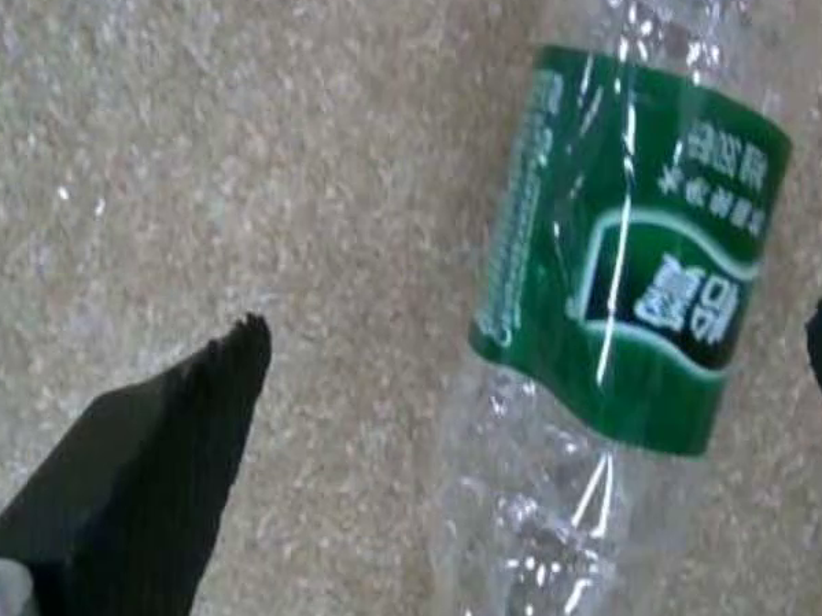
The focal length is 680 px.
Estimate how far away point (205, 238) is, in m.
0.191
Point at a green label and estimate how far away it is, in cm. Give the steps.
Location: (647, 179)
Edges: (499, 217), (751, 286)
Size in pixels = √((751 - 499)² + (286 - 217)²) = 261 px
Physical size ≈ 5.6 cm
Depth = focal length · physical size / size in pixels = 680 · 5.6 / 261 = 14.6 cm
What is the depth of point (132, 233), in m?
0.190
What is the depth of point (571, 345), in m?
0.141
